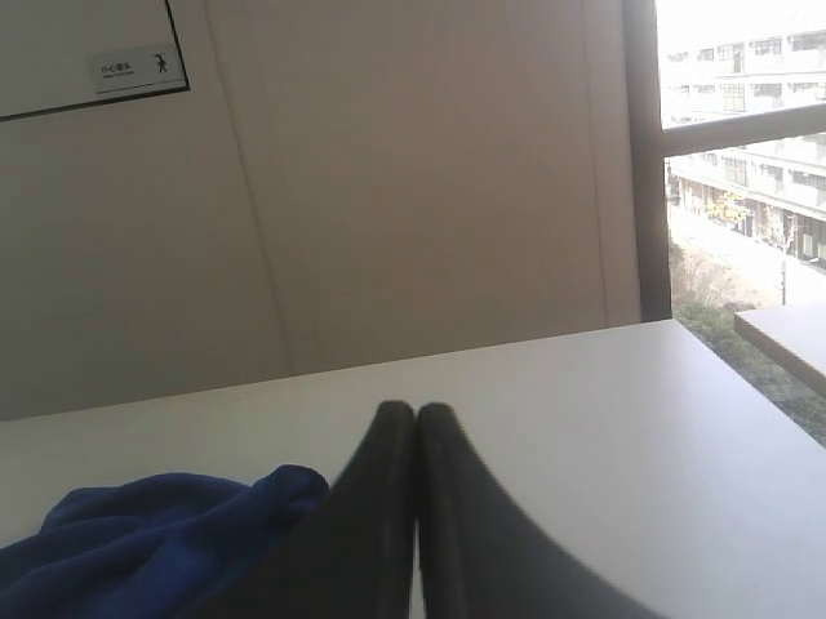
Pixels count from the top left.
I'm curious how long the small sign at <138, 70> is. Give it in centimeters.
Around 13.0 centimeters long.
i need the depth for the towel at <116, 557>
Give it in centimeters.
43.1 centimeters from the camera.
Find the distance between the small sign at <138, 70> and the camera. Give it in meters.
Maybe 0.922 meters.
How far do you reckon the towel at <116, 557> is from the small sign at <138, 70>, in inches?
Around 28.4 inches, point to point.
